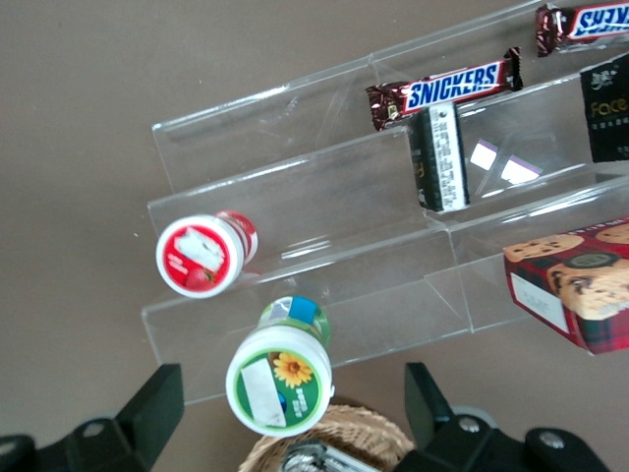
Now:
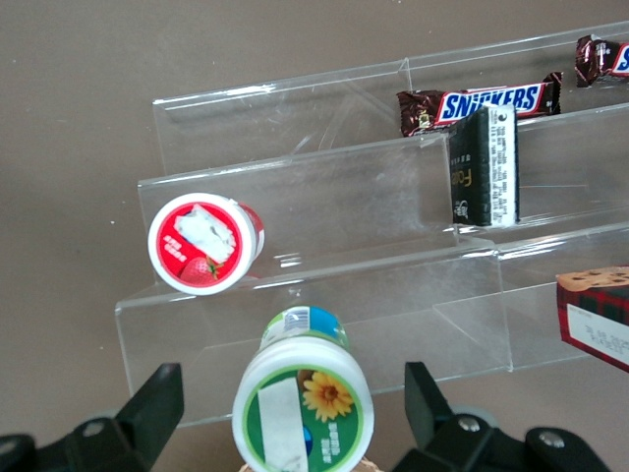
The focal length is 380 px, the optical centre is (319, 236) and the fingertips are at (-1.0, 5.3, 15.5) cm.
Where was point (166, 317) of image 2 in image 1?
[184, 314]
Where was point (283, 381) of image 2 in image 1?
[258, 361]
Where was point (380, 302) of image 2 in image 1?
[352, 286]
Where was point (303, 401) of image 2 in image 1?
[274, 374]
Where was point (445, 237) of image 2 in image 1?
[416, 218]
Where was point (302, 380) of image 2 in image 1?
[272, 359]
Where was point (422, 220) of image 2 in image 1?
[394, 206]
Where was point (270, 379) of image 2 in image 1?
[249, 360]
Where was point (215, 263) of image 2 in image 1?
[210, 272]
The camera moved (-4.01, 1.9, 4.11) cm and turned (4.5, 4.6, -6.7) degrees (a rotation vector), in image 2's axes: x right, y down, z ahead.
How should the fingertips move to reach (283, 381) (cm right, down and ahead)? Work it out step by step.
Same point in image 1: (258, 361)
Lens distortion: small
Corrected for the turn = (258, 361) rotated by (-4.5, -4.6, 6.7) degrees = (207, 387)
Shift in x = 207 − 283 = -76 px
Pixels from centre = 207 − 319 = -112 px
Depth = (focal length × move right − pixels from centre × move ahead) ÷ shift = (380 × (-4.01) − (-112) × 4.11) ÷ (-76) = (-1523.8 − (-460.32)) ÷ (-76) = -1063.48 ÷ (-76) = 14.0 cm
Right of the camera = (x − centre x) × depth ÷ focal length = (283 − 319) × 14.0 ÷ 380 = -1.3 cm
Down from the camera = (y − centre y) × depth ÷ focal length = (381 − 236) × 14.0 ÷ 380 = 5.3 cm
From the fingertips = (right, down, depth) − fingertips = (-1.3, 5.3, 14.0) − (-1.0, 5.3, 15.5) = (-0.3, 0.0, -1.5) cm
Between the fingers? yes
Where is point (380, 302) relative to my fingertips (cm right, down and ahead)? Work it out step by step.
Same point in image 1: (352, 286)
Lens distortion: small
Corrected for the turn = (352, 286) rotated by (-4.5, -4.6, 6.7) degrees = (314, 318)
Shift in x = 314 − 380 = -66 px
Pixels from centre = 314 − 319 = -5 px
Depth = (focal length × move right − pixels from centre × move ahead) ÷ shift = (380 × (-4.01) − (-5) × 4.11) ÷ (-66) = (-1523.8 − (-20.55)) ÷ (-66) = -1503.25 ÷ (-66) = 22.8 cm
Right of the camera = (x − centre x) × depth ÷ focal length = (380 − 319) × 22.8 ÷ 380 = 3.7 cm
Down from the camera = (y − centre y) × depth ÷ focal length = (302 − 236) × 22.8 ÷ 380 = 4.0 cm
From the fingertips = (right, down, depth) − fingertips = (3.7, 4.0, 22.8) − (-1.0, 5.3, 15.5) = (4.7, -1.3, 7.3) cm
Between the fingers? no
